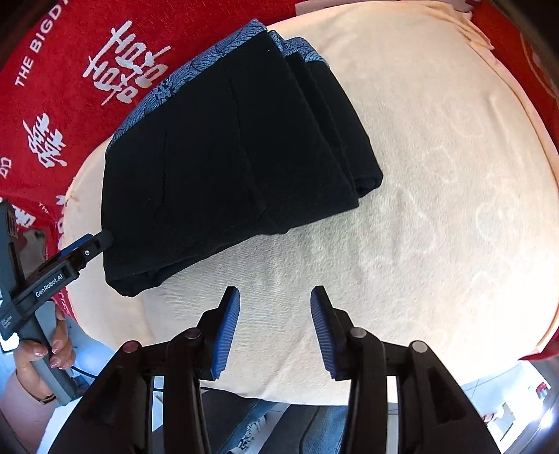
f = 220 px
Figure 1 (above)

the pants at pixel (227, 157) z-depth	120 millimeters.
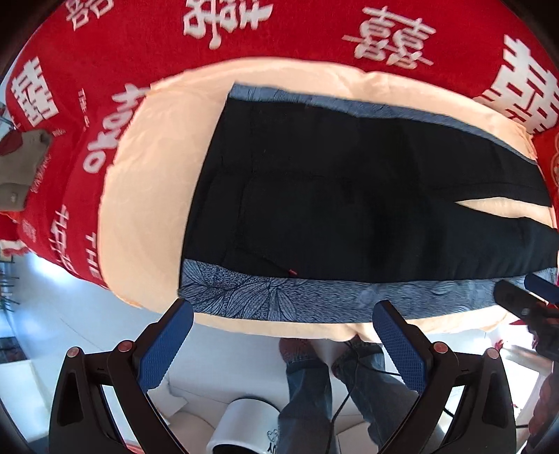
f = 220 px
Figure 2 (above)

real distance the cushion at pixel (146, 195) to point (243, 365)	797 millimeters.
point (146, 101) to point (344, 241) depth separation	93 millimeters.
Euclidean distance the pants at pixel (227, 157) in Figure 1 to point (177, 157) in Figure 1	53 millimeters.
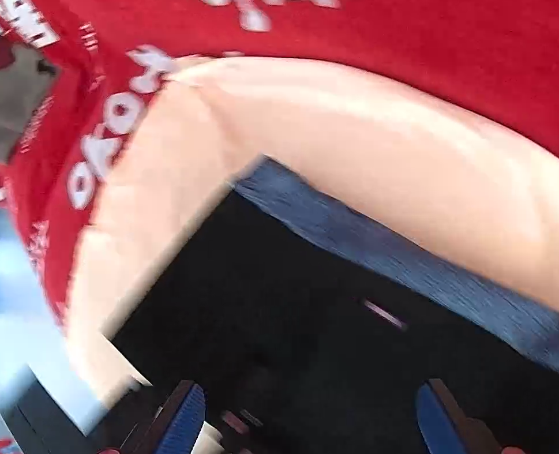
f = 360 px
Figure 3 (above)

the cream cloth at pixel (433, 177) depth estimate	254 millimeters.
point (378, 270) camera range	226 millimeters.
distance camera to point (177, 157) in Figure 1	143 millimeters.
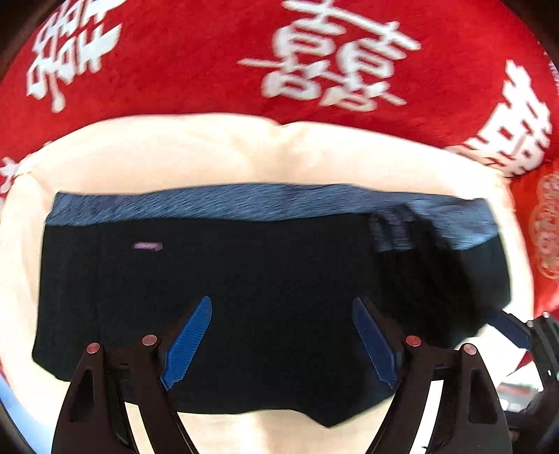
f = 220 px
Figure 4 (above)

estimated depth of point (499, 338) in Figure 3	181 millimeters.
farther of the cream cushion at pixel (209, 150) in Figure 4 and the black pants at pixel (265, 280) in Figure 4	The cream cushion.
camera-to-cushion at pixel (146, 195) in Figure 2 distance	319 millimeters.
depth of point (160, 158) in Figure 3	411 millimeters.
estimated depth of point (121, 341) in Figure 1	312 millimeters.
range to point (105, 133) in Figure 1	325 millimeters.
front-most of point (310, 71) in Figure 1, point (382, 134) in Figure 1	Point (310, 71) in Figure 1.
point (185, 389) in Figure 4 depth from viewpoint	147 millimeters.
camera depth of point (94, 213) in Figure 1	347 millimeters.
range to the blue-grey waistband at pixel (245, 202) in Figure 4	214 millimeters.
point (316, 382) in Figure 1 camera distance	160 millimeters.
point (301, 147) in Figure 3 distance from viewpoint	317 millimeters.
